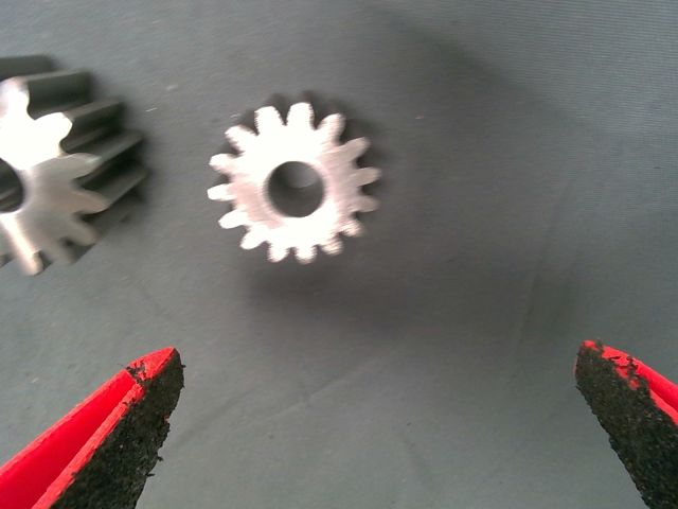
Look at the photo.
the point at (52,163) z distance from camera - 9.2cm
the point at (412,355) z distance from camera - 16.4cm
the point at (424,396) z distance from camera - 17.5cm
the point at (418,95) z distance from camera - 11.8cm
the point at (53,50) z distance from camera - 10.6cm
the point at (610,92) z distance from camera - 12.1cm
